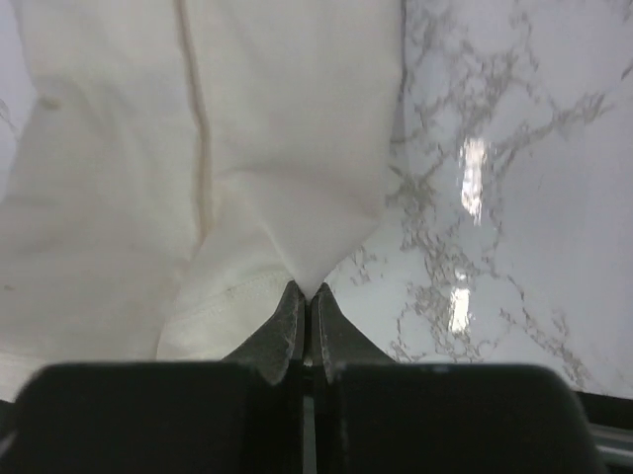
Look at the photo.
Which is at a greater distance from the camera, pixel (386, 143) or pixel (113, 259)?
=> My answer is pixel (113, 259).
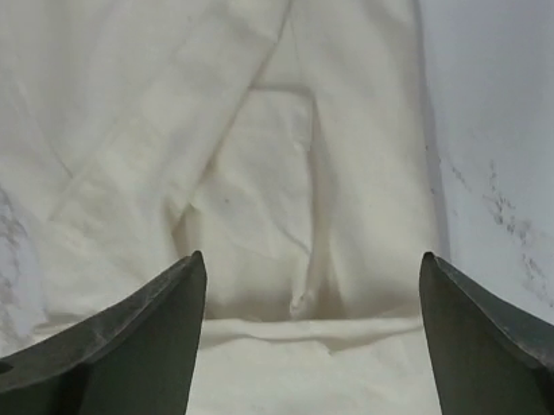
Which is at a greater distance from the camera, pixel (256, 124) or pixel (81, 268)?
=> My answer is pixel (81, 268).
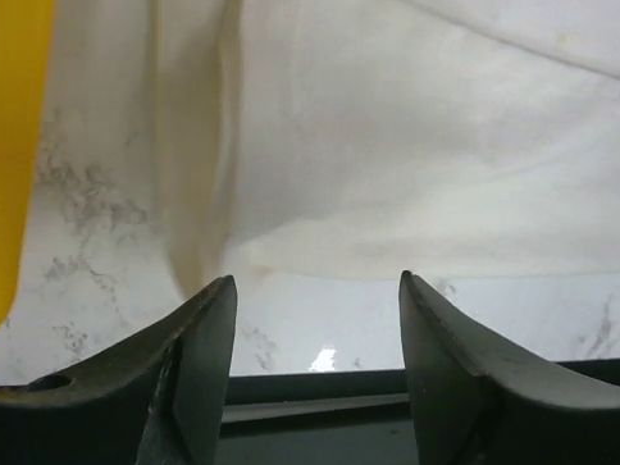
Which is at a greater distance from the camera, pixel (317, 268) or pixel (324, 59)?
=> My answer is pixel (317, 268).
